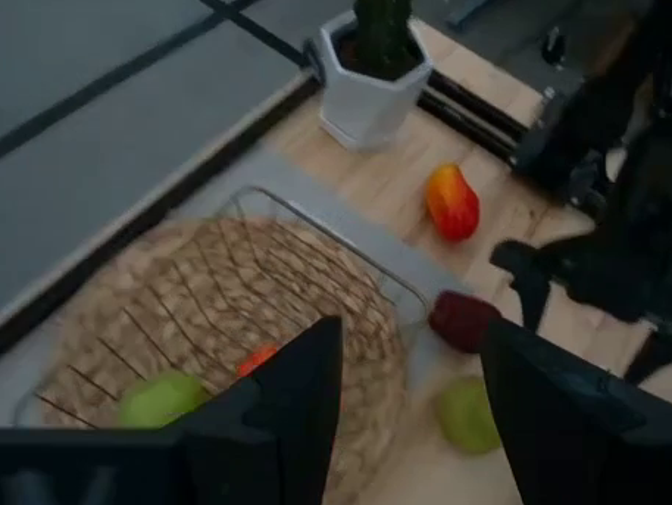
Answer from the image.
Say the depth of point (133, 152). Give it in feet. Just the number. 5.4
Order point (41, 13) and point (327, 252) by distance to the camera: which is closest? point (327, 252)
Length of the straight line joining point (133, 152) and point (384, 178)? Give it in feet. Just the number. 4.0
